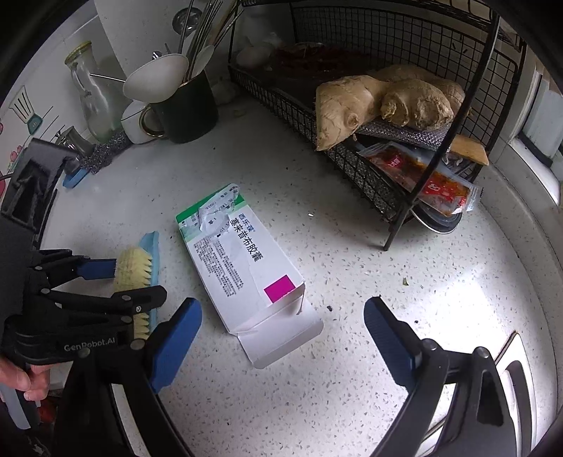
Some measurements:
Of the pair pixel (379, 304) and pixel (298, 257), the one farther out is pixel (298, 257).
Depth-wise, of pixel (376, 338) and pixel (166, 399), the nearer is pixel (376, 338).
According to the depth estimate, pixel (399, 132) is 5.0 in from the camera.
